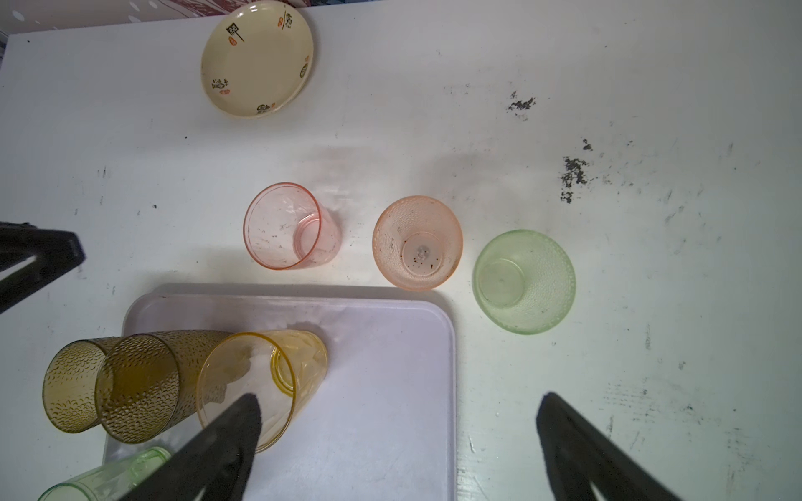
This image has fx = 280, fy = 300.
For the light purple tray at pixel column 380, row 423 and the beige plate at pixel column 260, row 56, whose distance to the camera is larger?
the beige plate
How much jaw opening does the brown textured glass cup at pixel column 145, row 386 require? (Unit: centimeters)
8.1 centimeters
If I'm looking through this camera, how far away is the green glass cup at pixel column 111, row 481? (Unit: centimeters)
25.4 centimeters
